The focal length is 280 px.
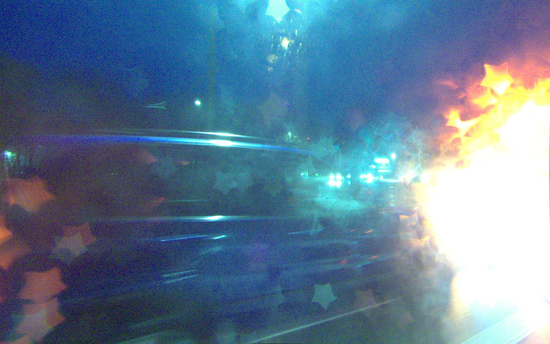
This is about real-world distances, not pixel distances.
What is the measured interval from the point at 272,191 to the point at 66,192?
3.98ft

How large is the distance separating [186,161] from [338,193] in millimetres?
1172

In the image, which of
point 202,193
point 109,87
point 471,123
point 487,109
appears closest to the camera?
point 109,87

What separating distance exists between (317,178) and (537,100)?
12.9m

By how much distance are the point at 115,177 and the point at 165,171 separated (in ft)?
0.89

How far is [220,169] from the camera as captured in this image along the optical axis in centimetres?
191

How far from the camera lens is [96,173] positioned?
1599 mm

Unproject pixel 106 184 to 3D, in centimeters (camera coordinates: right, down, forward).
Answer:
(-96, 6, 159)

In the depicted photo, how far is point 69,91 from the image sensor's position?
1.50 metres

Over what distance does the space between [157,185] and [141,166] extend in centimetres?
14

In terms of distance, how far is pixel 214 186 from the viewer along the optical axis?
5.83ft

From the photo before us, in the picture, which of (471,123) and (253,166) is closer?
(253,166)

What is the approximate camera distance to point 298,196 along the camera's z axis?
2.00 m

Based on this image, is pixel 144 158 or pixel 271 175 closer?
pixel 144 158

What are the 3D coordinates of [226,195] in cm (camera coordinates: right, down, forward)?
(-54, 22, 303)

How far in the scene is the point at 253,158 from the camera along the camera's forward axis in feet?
6.88

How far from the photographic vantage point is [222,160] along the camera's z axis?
177cm

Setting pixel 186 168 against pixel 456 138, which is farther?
pixel 456 138

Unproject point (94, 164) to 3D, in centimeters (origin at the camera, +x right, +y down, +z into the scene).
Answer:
(-107, -5, 166)

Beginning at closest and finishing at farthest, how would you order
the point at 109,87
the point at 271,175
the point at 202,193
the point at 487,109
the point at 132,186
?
the point at 109,87
the point at 132,186
the point at 202,193
the point at 271,175
the point at 487,109

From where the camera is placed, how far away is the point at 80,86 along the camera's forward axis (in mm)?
1584

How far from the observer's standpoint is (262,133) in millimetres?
2203

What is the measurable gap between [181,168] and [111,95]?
1.86 feet
